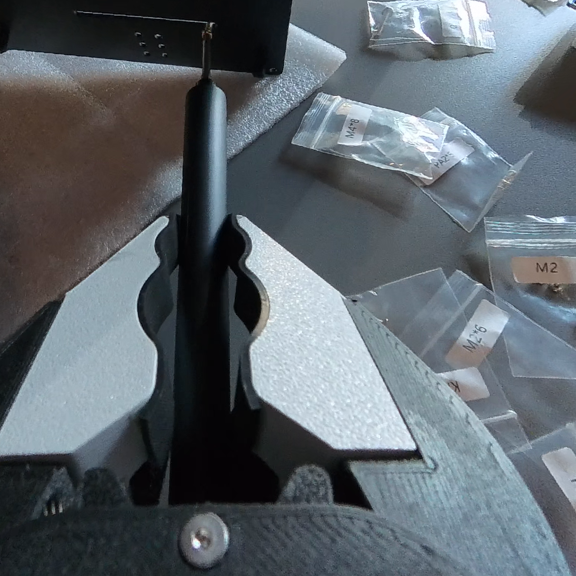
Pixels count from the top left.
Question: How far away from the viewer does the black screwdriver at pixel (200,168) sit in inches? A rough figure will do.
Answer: 5 inches

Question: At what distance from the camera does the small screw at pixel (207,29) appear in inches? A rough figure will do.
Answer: 7 inches

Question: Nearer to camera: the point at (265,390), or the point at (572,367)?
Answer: The point at (265,390)

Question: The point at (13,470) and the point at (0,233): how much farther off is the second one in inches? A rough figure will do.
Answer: 4 inches

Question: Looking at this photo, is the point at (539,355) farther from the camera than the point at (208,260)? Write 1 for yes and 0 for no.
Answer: 1

